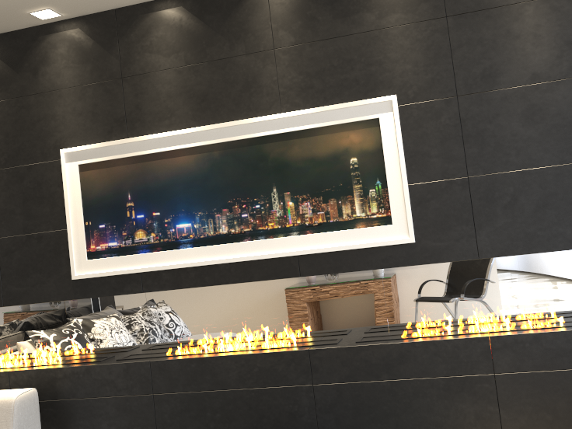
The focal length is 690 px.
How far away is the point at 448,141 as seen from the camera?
3.68 m

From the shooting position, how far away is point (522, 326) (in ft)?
12.3

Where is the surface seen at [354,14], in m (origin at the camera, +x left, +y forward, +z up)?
(-0.38, 3.81, 1.11)

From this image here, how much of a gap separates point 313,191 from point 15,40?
7.15 ft

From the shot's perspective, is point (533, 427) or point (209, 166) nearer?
point (533, 427)

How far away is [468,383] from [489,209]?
0.92 m

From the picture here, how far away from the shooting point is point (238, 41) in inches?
156

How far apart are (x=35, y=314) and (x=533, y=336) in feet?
10.5

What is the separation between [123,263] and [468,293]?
2034mm

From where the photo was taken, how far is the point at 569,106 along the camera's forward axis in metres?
3.53

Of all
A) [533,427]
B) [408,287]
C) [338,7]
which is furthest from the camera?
[408,287]

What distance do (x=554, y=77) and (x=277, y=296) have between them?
202cm

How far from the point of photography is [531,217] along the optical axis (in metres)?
3.57

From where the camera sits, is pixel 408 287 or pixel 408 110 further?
pixel 408 287

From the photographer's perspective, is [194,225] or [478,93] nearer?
[478,93]

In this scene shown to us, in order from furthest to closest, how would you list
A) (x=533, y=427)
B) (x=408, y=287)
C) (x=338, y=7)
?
(x=408, y=287)
(x=338, y=7)
(x=533, y=427)

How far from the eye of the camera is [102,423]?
4.15 metres

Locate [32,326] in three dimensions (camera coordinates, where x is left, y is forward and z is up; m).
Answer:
(1.73, 4.70, -0.77)

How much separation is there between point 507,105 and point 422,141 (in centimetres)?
47

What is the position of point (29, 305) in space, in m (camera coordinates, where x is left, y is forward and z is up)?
(1.76, 4.71, -0.62)

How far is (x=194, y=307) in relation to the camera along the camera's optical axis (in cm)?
441

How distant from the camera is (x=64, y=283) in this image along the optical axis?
4.23 meters

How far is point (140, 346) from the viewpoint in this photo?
4506 mm
